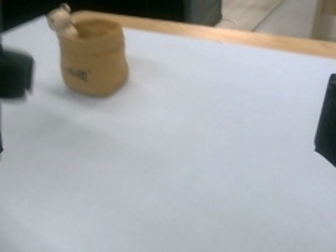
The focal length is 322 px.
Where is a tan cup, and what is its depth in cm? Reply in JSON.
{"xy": [95, 56], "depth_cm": 36.2}
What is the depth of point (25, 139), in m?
0.340
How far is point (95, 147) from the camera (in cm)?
31.5
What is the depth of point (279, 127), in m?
0.309
